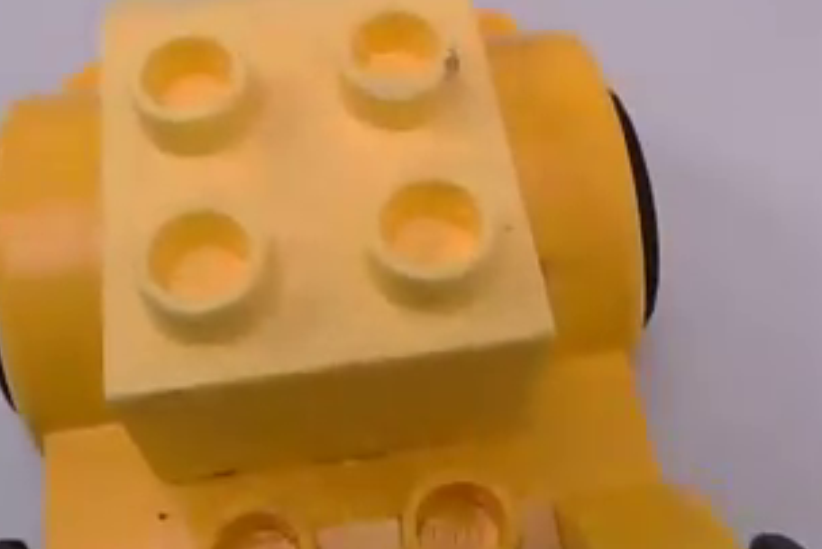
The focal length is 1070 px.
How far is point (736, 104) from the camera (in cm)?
13.5
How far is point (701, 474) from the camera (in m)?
0.110
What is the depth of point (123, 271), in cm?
7.8
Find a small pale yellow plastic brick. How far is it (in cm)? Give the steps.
Pixel: (312, 187)
Opposite edges: (103, 209), (506, 143)
Size in the image = sqrt((506 - 103)^2 + (209 - 143)^2) = 408 px
Real size: about 3.1 cm
Depth = focal length * real size / size in the image = 1070 * 3.1 / 408 = 8.1 cm
